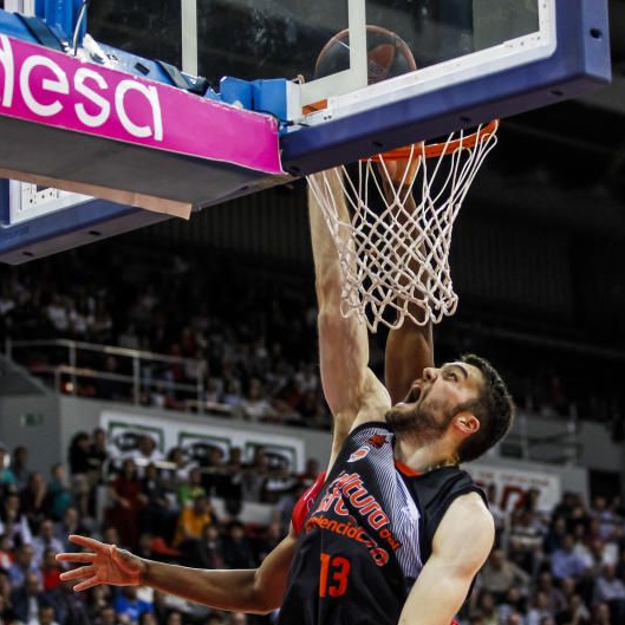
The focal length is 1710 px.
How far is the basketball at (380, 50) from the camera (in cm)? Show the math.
Edge pixels: (317, 56), (416, 67)
Physical size ≈ 27.9 cm
Apparent size = sqrt((416 - 317)^2 + (67 - 56)^2) = 100 px
Distance = focal length * physical size / apparent size = 1710 * 27.9 / 100 = 477.1 cm
